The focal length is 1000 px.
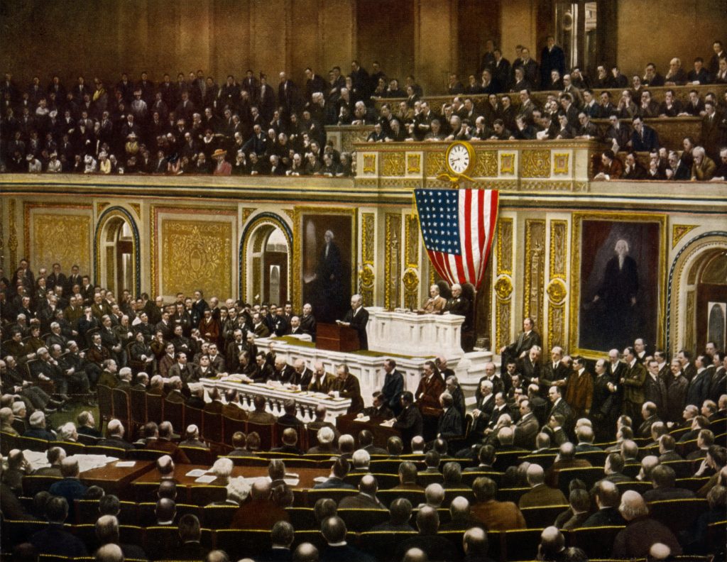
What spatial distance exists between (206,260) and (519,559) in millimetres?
7458

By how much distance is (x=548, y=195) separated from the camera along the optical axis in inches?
494

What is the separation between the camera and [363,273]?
13.7 meters

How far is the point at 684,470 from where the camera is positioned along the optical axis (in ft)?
32.4

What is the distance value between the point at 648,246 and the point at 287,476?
4.87 meters

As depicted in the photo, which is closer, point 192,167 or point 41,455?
point 41,455

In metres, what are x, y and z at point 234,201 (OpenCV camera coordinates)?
(-1.92, -1.19, 14.96)

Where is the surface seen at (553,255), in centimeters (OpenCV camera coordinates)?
(236, -31, 1248)

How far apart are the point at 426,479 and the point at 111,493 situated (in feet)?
10.8

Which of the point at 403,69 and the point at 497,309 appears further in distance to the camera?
the point at 403,69

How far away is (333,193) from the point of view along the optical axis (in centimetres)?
1408

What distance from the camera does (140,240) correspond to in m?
15.4

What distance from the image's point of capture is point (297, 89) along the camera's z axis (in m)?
15.7

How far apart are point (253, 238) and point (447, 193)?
10.7 feet

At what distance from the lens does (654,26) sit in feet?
41.1

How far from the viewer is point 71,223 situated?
1568cm

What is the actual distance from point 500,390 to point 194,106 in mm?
7917

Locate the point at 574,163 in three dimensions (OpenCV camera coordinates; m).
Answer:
(2.61, -1.45, 12.41)

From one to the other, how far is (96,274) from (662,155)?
8498mm

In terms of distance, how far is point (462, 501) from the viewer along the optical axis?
8.82 metres

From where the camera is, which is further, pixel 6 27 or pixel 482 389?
pixel 6 27
